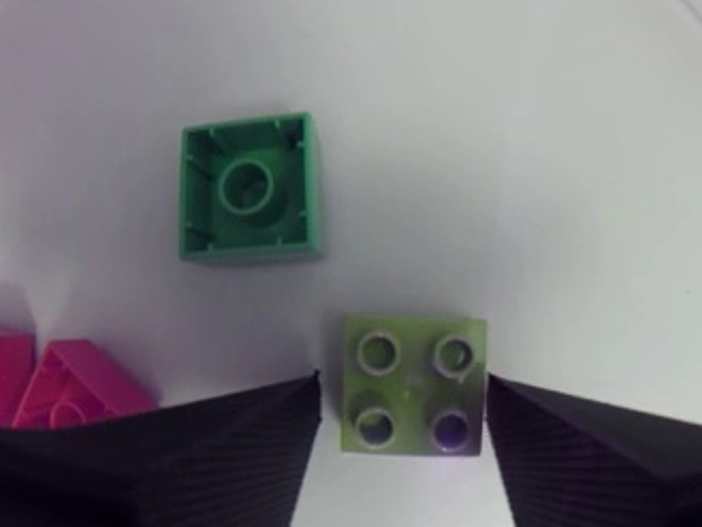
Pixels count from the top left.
Edge to edge, how wide is the olive-green brick located at (412, 385) in mm? -> 31
For this image, determine the depth of the olive-green brick located at (412, 385). [mm] -> 102
